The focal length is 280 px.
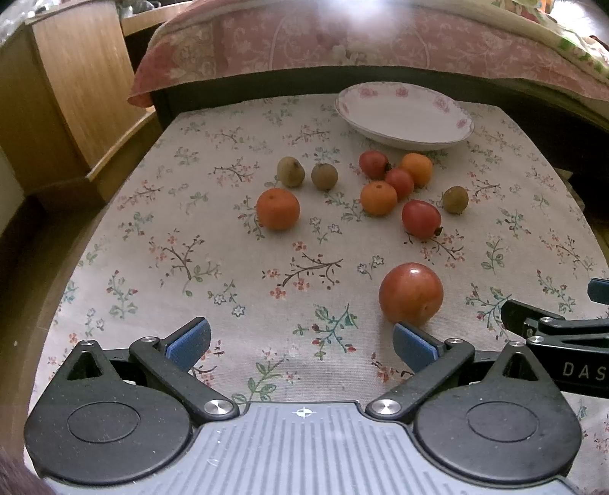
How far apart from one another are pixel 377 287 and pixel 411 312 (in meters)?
0.045

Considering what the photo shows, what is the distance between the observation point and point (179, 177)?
0.301 metres

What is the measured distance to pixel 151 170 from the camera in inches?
12.46

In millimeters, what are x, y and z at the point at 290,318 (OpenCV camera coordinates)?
(-9, 43, 193)

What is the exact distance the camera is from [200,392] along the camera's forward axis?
0.217 ft

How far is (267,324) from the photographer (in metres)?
0.191

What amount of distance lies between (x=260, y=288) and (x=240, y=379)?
0.228 ft

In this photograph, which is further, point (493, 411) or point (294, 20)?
point (294, 20)

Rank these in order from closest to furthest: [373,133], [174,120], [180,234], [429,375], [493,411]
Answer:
[493,411]
[429,375]
[180,234]
[373,133]
[174,120]

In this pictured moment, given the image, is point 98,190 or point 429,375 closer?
point 429,375

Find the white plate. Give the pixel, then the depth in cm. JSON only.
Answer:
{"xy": [403, 114], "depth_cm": 34.6}

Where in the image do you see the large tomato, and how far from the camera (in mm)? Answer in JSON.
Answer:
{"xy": [411, 293], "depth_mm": 160}

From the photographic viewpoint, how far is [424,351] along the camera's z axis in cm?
10.0

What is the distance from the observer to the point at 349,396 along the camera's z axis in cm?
15.8

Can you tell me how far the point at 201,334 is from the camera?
12.4 centimetres

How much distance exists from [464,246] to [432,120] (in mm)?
217

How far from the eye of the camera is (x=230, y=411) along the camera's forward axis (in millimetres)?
60

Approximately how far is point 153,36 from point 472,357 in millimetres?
610

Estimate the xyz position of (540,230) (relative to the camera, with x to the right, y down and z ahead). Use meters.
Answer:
(0.246, -0.028, 0.218)
